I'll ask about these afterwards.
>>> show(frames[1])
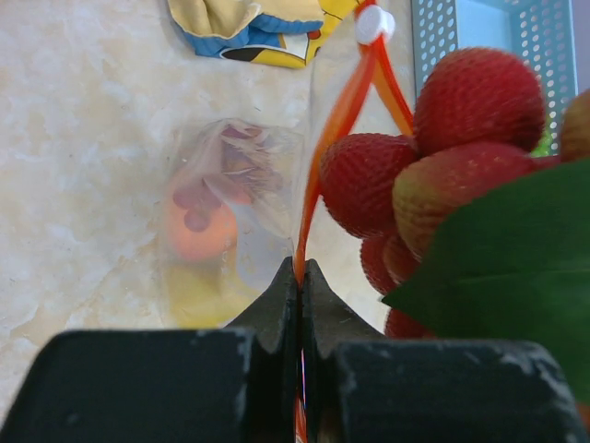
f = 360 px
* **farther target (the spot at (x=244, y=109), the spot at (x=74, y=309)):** the spot at (x=244, y=109)
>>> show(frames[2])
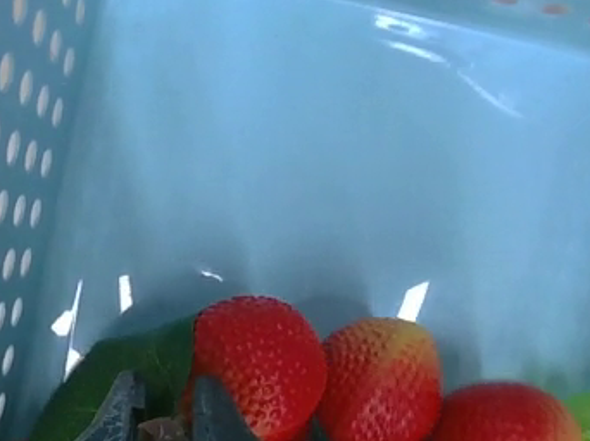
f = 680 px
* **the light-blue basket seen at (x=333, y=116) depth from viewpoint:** 8.9 inches
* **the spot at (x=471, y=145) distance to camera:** 9.2 inches
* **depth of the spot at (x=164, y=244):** 8.5 inches
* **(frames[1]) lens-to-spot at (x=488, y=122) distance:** 3.3 inches
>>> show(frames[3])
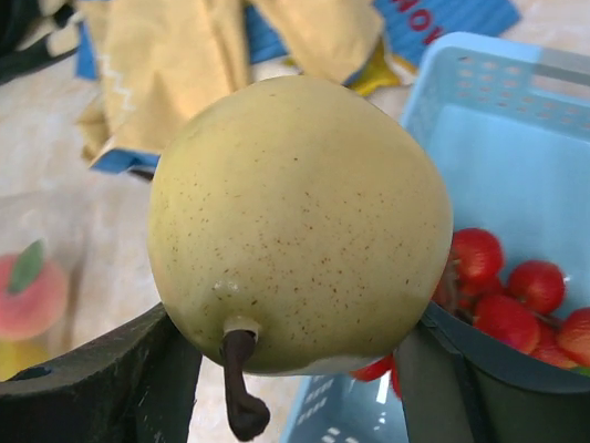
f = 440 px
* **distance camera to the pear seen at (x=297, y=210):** 3.4 inches
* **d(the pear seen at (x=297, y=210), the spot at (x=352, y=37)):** 10.7 inches
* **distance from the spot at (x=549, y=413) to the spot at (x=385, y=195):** 2.0 inches
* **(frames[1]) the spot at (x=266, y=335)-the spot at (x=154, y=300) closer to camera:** the spot at (x=266, y=335)
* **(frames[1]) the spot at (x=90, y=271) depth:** 12.1 inches
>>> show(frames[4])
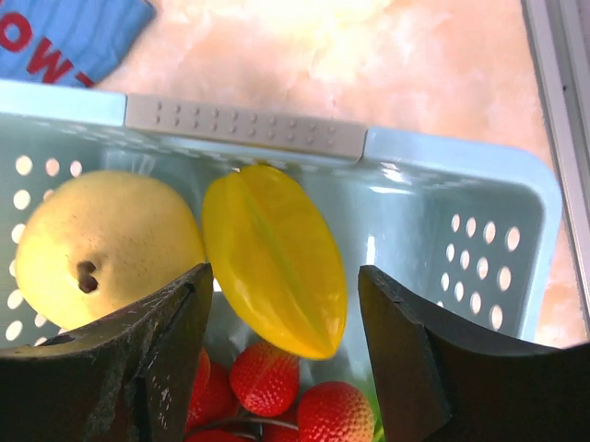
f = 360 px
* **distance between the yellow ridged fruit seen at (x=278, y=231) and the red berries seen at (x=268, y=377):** 3.3 inches
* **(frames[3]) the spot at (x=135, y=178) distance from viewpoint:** 16.9 inches
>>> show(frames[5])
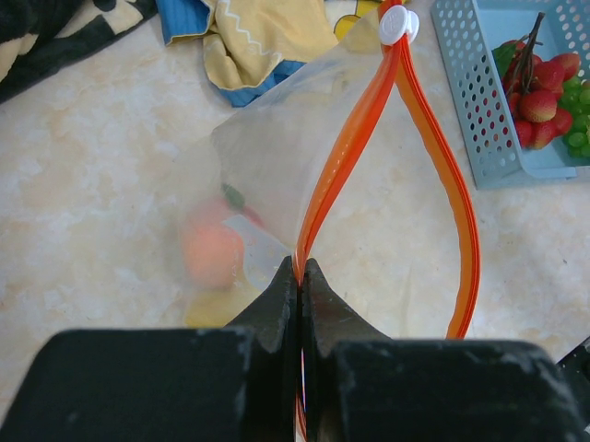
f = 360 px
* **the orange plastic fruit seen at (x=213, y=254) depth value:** 14.2 inches
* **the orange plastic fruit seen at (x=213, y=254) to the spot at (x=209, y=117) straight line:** 6.0 inches
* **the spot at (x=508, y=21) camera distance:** 20.2 inches
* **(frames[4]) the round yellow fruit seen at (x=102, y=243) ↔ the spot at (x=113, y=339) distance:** 2.9 inches
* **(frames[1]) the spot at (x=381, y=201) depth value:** 3.7 inches
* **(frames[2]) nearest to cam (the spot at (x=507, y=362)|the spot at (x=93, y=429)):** the spot at (x=93, y=429)
